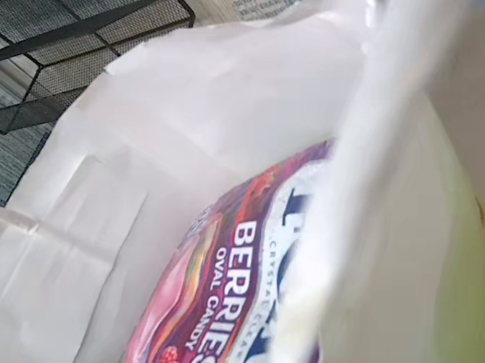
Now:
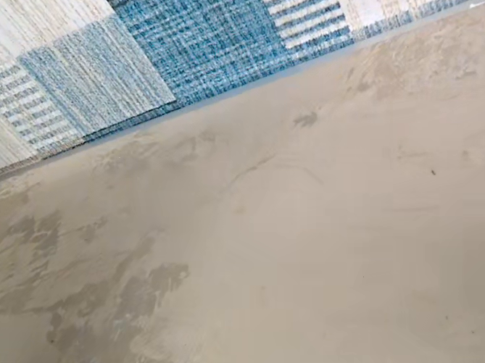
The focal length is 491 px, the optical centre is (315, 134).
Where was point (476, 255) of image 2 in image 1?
out of view
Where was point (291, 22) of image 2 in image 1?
out of view
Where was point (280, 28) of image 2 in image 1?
out of view
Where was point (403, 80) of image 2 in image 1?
out of view
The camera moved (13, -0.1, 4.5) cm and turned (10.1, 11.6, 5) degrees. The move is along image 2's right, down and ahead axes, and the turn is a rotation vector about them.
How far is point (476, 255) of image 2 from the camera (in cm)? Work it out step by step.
Match in image 1: out of view, so can't triangulate
Depth by eye: about 28.9 cm
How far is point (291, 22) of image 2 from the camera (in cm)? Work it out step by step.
Match in image 1: out of view, so can't triangulate
Depth by eye: about 49.6 cm
